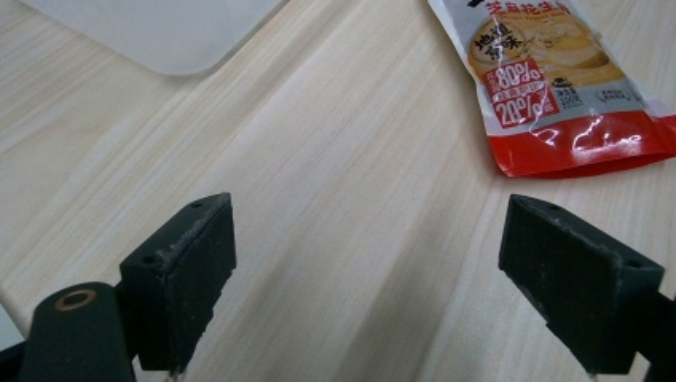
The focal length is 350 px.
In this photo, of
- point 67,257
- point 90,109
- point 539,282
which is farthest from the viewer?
point 90,109

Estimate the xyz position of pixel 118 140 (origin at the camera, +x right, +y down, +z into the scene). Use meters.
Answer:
(-0.093, -0.021, 0.145)

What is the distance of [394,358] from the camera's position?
4.53 inches

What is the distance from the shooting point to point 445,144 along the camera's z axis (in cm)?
15.4

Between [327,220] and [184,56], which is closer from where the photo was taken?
[327,220]

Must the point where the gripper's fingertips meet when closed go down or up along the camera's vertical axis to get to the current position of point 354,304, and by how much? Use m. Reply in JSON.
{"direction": "down", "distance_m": 0.033}

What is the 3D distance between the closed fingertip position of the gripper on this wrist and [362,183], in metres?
0.032

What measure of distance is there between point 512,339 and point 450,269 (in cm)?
3.1

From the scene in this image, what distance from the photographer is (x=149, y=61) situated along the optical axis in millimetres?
163

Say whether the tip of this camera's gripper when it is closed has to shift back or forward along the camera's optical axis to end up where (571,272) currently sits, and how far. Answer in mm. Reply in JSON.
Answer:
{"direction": "back", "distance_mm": 41}

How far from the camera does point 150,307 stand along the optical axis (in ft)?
0.204

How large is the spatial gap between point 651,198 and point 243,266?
172mm

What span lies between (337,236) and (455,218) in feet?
0.157

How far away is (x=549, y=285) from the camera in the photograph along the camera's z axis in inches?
3.10

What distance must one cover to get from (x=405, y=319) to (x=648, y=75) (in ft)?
0.605

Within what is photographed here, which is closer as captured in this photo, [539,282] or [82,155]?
[539,282]

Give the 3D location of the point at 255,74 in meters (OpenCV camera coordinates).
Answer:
(-0.040, -0.056, 0.166)

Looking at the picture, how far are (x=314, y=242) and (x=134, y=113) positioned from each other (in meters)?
0.099

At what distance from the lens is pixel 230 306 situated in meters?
0.119

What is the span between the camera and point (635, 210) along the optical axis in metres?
0.144

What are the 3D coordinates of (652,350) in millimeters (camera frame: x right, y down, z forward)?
(56, 28, 61)

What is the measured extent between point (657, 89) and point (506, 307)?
0.149 metres

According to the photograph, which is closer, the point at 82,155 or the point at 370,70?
the point at 82,155

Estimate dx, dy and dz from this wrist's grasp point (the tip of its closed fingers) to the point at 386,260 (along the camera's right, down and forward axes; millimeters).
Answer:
(9, 18, 16)

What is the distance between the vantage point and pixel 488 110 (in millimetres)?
152

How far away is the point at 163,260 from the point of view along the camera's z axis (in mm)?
63

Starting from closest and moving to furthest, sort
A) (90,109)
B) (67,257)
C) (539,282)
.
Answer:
(539,282) < (67,257) < (90,109)
